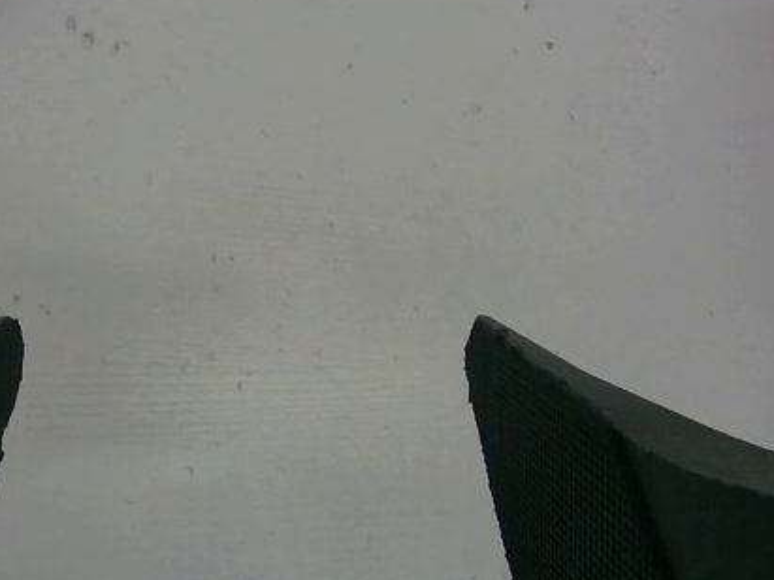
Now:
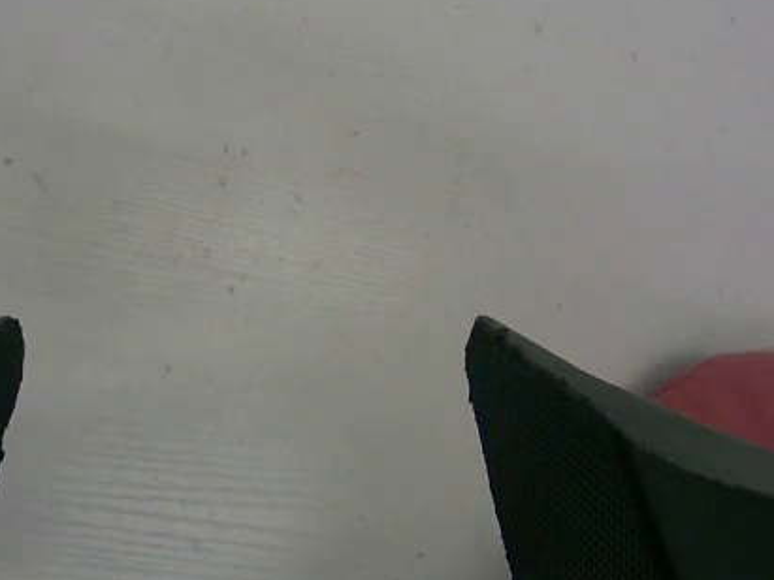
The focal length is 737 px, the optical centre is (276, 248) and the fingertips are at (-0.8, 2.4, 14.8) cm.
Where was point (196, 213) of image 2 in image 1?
[196, 320]
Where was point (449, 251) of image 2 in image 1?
[438, 319]
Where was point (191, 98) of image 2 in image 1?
[175, 218]
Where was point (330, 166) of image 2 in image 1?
[313, 258]
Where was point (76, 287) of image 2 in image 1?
[93, 403]
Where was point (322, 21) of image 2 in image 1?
[282, 134]
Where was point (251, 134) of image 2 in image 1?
[235, 241]
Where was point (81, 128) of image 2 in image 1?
[80, 260]
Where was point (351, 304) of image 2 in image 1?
[354, 382]
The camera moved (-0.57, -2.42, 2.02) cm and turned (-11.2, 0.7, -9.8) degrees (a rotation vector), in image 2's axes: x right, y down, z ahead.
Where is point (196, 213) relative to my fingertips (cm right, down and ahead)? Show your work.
Same point in image 1: (196, 320)
Lens distortion: small
Without the rotation = (196, 320) rotated by (11.2, -0.7, 9.8) degrees = (188, 161)
Shift in y = 161 - 213 = -52 px
Pixels from centre = 161 - 248 = -87 px
Depth = (focal length × move down - pixels from centre × move ahead) / shift = (737 × (-2.42) - (-87) × 2.02) / (-52) = (-1783.54 - (-175.74)) / (-52) = -1607.8 / (-52) = 30.9 cm
Right of the camera = (x - centre x) × depth / focal length = (196 - 276) × 30.9 / 737 = -3.4 cm
Down from the camera = (y - centre y) × depth / focal length = (213 - 248) × 30.9 / 737 = -1.5 cm
Offset = (right, down, depth) - fingertips = (-3.4, -1.5, 30.9) - (-0.8, 2.4, 14.8) = (-2.6, -3.9, 16.1) cm
Between the fingers? no
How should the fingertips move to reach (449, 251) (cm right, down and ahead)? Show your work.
Same point in image 1: (438, 319)
Lens distortion: small
Without the rotation = (438, 319) rotated by (11.2, -0.7, 9.8) degrees = (426, 201)
Shift in y = 201 - 251 = -50 px
Pixels from centre = 201 - 248 = -47 px
Depth = (focal length × move down - pixels from centre × move ahead) / shift = (737 × (-2.42) - (-47) × 2.02) / (-50) = (-1783.54 - (-94.94)) / (-50) = -1688.6 / (-50) = 33.8 cm
Right of the camera = (x - centre x) × depth / focal length = (449 - 276) × 33.8 / 737 = 7.9 cm
Down from the camera = (y - centre y) × depth / focal length = (251 - 248) × 33.8 / 737 = 0.1 cm
Offset = (right, down, depth) - fingertips = (7.9, 0.1, 33.8) - (-0.8, 2.4, 14.8) = (8.7, -2.3, 19.0) cm
Between the fingers? no
